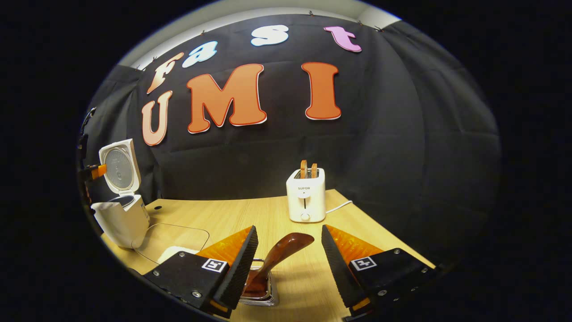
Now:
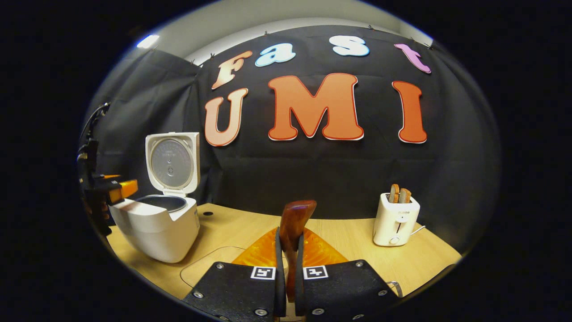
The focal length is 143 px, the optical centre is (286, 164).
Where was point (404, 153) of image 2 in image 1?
[315, 130]
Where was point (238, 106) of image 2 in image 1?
[165, 107]
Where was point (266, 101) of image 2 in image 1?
[185, 100]
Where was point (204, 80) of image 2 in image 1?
[143, 85]
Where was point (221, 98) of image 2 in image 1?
[153, 102]
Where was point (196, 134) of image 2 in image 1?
[130, 140]
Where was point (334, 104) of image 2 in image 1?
[238, 94]
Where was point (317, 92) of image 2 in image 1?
[225, 86]
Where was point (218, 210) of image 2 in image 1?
[165, 203]
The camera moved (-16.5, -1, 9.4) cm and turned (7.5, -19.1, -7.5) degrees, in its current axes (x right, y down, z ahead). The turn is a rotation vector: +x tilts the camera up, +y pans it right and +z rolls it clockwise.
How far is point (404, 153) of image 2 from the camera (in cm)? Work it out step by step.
In image 1: (315, 130)
Lens distortion: too large to triangulate
Depth by eye ≈ 46.3 cm
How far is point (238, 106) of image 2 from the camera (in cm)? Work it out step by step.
In image 1: (165, 107)
Lens distortion: too large to triangulate
Depth by eye ≈ 64.4 cm
